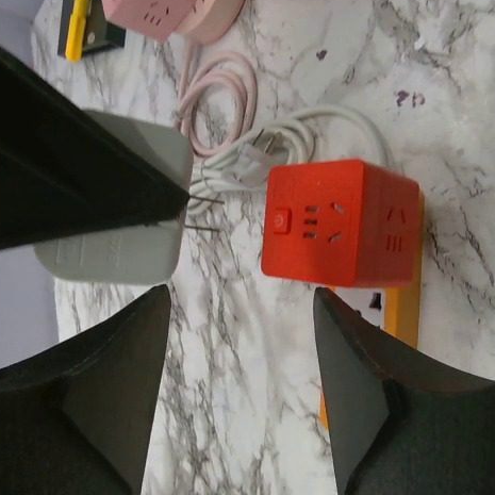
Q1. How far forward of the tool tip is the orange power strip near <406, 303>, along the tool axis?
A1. 48 mm.

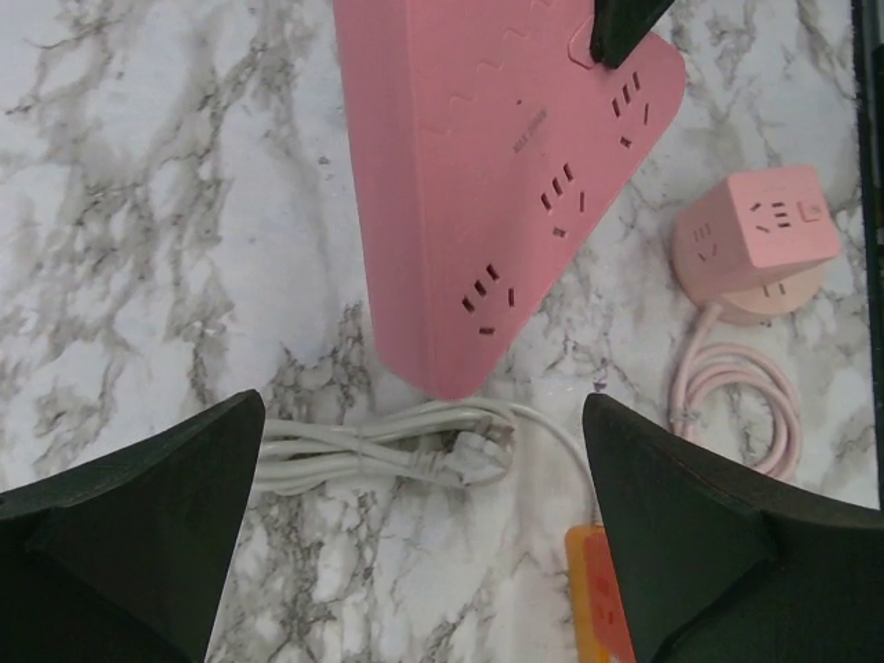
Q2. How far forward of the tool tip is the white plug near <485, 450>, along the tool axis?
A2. 64 mm.

